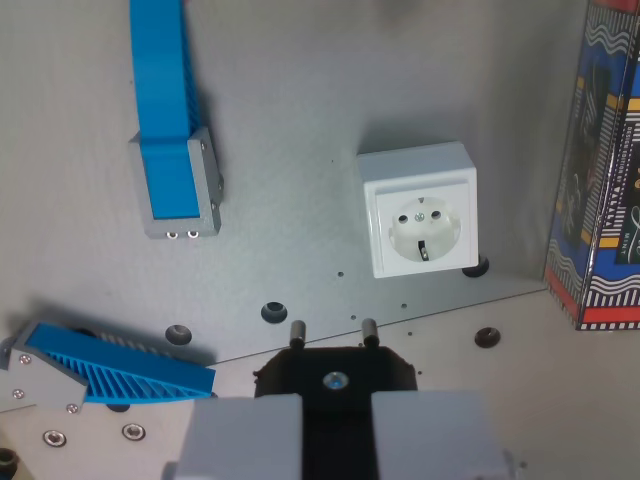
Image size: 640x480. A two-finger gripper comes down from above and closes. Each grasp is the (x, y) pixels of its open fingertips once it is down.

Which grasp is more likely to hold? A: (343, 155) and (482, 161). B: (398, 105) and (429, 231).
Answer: A

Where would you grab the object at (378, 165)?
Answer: [[346, 216], [485, 197]]

